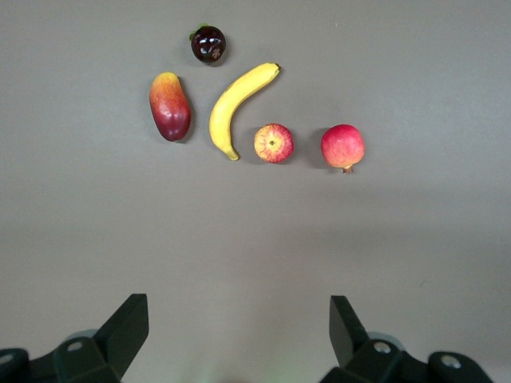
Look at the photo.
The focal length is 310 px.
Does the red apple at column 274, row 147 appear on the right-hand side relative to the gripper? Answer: Yes.
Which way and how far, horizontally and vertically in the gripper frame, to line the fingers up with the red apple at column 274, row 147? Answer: Right by 3.8 centimetres / up by 11.2 centimetres.
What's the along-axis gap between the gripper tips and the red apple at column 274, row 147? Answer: Roughly 38.4 centimetres.
